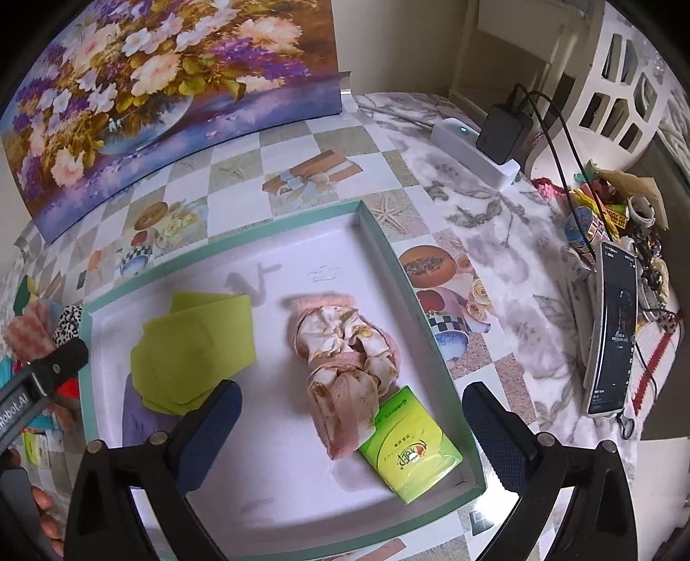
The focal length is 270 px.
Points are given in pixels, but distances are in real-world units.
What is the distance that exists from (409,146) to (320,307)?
240 millimetres

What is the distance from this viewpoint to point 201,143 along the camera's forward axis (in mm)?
274

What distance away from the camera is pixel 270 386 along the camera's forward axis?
0.172 meters

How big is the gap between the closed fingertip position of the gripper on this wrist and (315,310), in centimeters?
5.9

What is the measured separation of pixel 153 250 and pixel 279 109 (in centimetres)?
24.2

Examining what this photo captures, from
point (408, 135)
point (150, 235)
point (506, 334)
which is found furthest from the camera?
point (408, 135)

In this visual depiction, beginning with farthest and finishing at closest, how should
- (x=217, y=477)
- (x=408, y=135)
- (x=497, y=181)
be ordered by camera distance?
1. (x=408, y=135)
2. (x=497, y=181)
3. (x=217, y=477)

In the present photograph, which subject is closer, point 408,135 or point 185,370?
point 185,370

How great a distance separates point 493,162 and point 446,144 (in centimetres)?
6.4

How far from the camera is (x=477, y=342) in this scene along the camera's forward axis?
0.615ft

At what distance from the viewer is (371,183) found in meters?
0.248

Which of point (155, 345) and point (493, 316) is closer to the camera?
point (155, 345)

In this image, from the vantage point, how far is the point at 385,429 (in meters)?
0.140

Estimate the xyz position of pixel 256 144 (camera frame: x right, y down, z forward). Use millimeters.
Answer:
(-118, -202, 277)

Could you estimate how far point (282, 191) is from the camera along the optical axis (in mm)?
242

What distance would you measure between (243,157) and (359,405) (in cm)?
29.7

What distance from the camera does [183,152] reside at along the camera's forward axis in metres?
0.272

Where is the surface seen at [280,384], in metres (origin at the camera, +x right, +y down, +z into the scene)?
(-0.048, 0.056, 0.173)

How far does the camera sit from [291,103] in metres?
0.276

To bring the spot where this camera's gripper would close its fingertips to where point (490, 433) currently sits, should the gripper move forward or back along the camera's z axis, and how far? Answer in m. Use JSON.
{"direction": "back", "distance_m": 0.052}

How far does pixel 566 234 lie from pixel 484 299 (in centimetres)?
17.7

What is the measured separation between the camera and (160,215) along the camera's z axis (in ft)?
0.774

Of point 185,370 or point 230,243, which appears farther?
point 230,243

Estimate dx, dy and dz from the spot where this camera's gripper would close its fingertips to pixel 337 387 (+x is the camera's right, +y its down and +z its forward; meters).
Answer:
(-0.007, 0.007, 0.004)

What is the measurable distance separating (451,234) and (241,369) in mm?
209

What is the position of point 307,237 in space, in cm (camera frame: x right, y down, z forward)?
(-3.5, -5.6, 21.5)

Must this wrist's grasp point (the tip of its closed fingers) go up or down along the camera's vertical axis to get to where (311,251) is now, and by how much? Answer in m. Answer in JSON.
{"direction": "up", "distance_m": 0.079}
